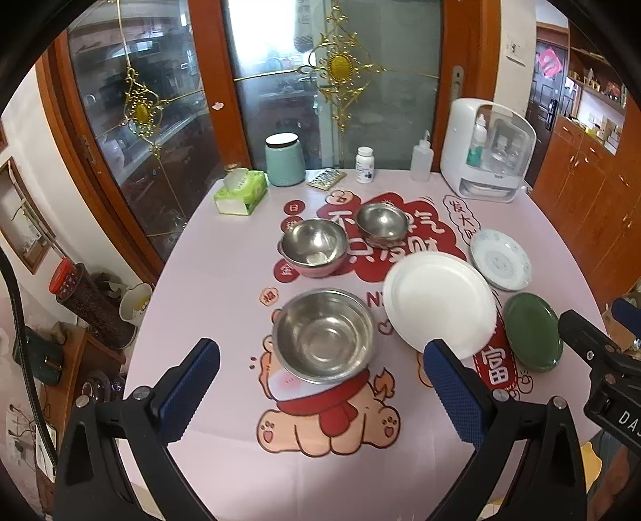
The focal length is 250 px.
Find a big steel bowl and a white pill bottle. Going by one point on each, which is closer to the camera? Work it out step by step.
Big steel bowl: at (323, 332), depth ≈ 39.8 cm
White pill bottle: at (365, 154), depth ≈ 60.4 cm
Comparison: 39.8 < 60.4
Closer to the camera: big steel bowl
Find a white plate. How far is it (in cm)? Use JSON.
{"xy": [435, 295], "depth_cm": 42.8}
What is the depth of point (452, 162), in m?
0.583
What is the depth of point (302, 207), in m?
0.612
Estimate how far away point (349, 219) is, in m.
0.575
